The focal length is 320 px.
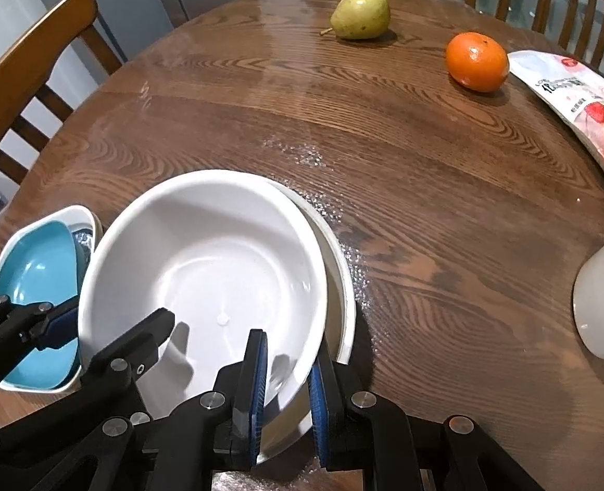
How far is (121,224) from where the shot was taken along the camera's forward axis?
0.457ft

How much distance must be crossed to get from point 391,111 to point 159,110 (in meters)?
0.23

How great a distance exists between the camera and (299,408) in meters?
0.11

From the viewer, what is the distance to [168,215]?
0.491 feet

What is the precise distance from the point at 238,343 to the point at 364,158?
0.15 meters

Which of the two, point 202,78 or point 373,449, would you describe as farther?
point 202,78

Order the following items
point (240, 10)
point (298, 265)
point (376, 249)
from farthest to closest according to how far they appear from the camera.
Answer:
1. point (240, 10)
2. point (376, 249)
3. point (298, 265)

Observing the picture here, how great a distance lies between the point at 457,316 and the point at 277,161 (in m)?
0.16

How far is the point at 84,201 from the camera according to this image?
0.25 m

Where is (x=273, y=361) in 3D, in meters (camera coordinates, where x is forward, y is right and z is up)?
(0.143, -0.013, -0.054)

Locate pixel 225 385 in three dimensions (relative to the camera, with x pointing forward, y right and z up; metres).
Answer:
(0.085, -0.022, -0.041)

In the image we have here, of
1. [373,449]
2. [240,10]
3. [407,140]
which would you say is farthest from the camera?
[240,10]

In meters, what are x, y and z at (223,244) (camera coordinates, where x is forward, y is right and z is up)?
(0.164, -0.041, 0.001)

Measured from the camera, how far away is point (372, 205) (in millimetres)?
208

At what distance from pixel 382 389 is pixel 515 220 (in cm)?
14.6

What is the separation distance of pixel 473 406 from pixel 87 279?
0.22 m

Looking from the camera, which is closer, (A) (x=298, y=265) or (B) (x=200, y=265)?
(A) (x=298, y=265)

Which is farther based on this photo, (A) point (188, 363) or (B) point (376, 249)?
(B) point (376, 249)

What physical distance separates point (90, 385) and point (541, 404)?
23.4 centimetres

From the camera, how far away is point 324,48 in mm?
293

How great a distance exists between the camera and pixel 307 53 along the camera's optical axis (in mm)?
292

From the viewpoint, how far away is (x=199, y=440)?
0.06 metres

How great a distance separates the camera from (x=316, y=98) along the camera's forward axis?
0.26 metres
